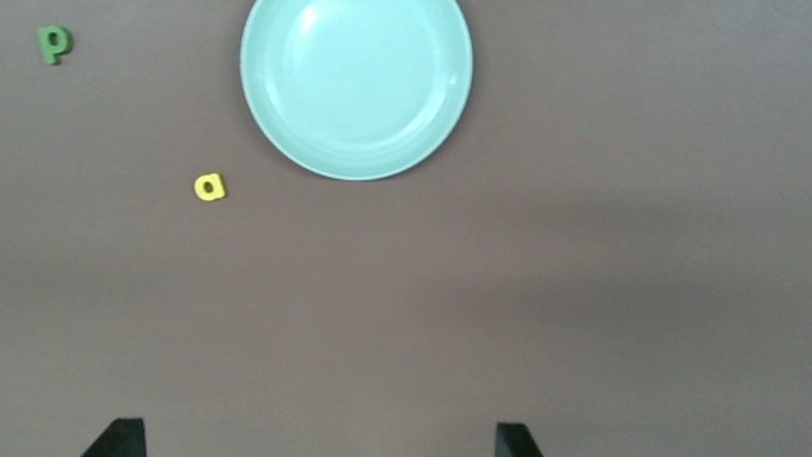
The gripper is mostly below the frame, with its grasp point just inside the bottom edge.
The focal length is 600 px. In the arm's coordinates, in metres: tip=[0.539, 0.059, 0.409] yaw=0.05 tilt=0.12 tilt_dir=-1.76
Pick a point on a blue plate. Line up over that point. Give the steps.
Blue plate: at (356, 40)
Spot straight below the gripper: (361, 182)
Error right in the picture ≈ -0.003 m
Error up in the picture ≈ 0.128 m
Picture right, in the arm's axes = (cos(yaw), sin(yaw)) = (cos(0.05), sin(0.05)) = (0.999, 0.050)
Picture up, in the arm's axes = (-sin(yaw), cos(yaw)) = (-0.050, 0.999)
Move = error right × picture right + error up × picture up = -0.003 × (0.999, 0.050) + 0.128 × (-0.050, 0.999) = (-0.009, 0.128) m
Target = tip + move = (0.539, 0.059) + (-0.009, 0.128) = (0.530, 0.187) m
Distance to move = √((-0.009)² + 0.128²) = 0.128 m
Lined up to begin with (within 0.02 m)? 0.128 ≥ 0.02, so no
